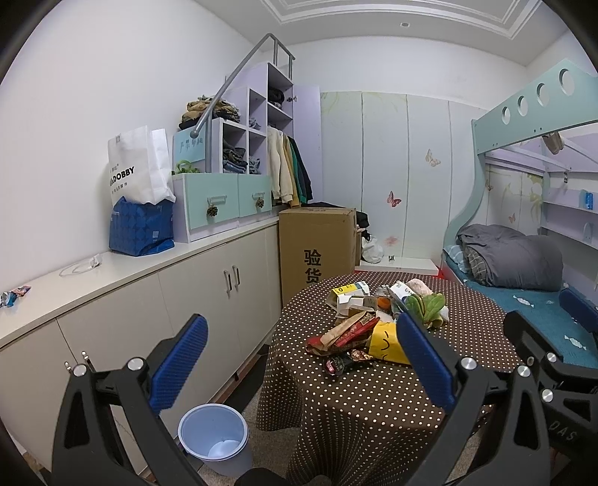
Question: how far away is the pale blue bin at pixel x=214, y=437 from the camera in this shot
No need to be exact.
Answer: 64 cm.

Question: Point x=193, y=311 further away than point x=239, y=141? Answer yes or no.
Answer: No.

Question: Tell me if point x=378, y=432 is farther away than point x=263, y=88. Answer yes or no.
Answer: No.

